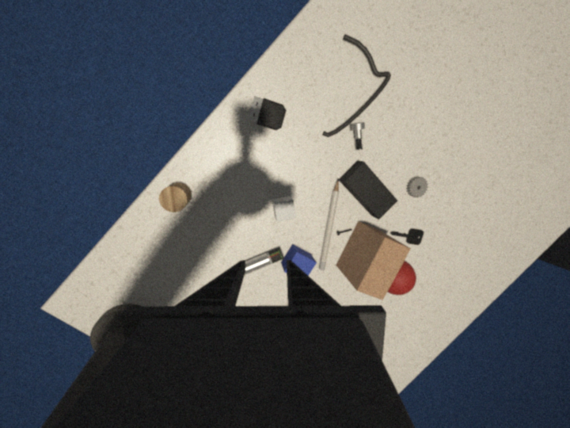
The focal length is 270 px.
the pen approach depth from fingertips: 9 inches.
measured fingertip distance to the block at pixel [368, 189]: 10 inches.
wrist-cam TCP alignment to the spot at [199, 166]: 4 inches left, then 2 inches up.
left or right from the jaws to the cylinder: Left.
